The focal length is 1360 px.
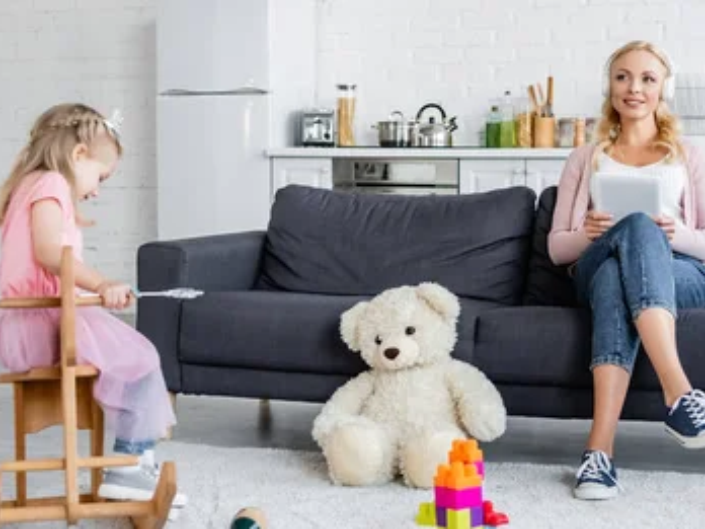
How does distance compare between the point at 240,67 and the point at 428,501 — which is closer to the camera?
the point at 428,501

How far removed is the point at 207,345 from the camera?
3.66 meters

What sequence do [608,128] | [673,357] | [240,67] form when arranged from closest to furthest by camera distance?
[673,357] < [608,128] < [240,67]

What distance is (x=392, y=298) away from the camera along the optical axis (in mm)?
3329

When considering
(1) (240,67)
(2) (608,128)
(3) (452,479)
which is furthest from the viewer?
(1) (240,67)

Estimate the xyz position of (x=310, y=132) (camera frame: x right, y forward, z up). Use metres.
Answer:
(-0.20, 6.49, 0.63)

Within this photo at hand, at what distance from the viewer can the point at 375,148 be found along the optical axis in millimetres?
6213

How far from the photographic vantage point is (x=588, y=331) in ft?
10.8

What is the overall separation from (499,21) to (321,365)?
11.3 ft

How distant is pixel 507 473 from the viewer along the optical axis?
325 cm

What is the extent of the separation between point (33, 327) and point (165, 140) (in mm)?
3976

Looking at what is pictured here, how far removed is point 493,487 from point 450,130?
358 cm

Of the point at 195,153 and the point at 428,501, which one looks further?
the point at 195,153

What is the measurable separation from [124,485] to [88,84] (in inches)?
191

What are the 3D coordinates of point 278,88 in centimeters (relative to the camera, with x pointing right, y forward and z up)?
(-35, 652, 84)

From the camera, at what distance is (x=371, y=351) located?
3299mm

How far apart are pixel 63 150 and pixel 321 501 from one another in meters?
0.93

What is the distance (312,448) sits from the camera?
12.1 feet

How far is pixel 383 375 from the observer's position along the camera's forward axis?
3312 mm

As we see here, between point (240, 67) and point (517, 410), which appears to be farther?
point (240, 67)

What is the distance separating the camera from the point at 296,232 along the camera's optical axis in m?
4.21

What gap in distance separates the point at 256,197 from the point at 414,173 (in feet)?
2.58

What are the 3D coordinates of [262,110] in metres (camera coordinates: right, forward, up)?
(-0.42, 6.43, 0.72)
